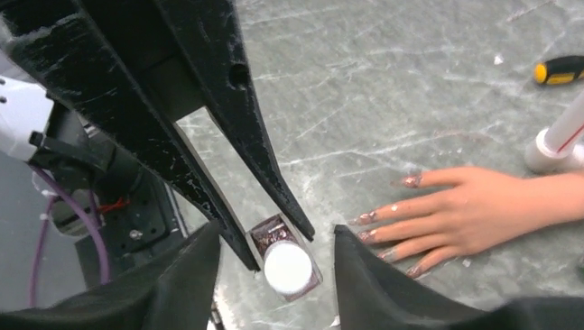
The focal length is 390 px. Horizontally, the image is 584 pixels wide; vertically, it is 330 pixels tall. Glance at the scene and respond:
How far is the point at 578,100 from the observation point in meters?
0.33

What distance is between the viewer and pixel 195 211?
0.47 meters

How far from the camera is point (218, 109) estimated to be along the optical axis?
0.13 m

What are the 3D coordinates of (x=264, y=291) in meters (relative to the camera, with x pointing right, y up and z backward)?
(-0.030, -0.137, -0.418)

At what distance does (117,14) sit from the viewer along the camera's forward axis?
11.2 centimetres

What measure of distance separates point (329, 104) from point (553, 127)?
245mm

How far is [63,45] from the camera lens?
9.7 centimetres

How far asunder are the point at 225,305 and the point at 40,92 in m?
0.28

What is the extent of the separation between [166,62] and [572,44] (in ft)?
1.73

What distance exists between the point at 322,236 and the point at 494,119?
24.2 cm

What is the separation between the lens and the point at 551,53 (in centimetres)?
48.0

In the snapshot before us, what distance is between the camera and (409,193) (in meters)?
0.44

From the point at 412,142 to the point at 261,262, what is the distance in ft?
1.13

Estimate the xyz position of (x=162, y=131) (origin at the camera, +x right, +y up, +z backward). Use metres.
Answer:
(-0.042, 0.011, -0.127)

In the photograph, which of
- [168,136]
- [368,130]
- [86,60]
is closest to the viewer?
[86,60]

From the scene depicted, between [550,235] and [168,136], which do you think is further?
[550,235]

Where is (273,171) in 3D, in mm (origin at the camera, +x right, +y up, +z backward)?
(-7, -3, -149)

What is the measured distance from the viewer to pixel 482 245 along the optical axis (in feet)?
1.24

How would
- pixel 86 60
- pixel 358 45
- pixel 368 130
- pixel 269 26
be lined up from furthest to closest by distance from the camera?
pixel 269 26, pixel 358 45, pixel 368 130, pixel 86 60

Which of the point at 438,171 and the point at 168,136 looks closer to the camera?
the point at 168,136

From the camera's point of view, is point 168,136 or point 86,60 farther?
point 168,136

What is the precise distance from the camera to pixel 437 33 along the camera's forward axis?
521mm

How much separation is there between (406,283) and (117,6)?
106 millimetres
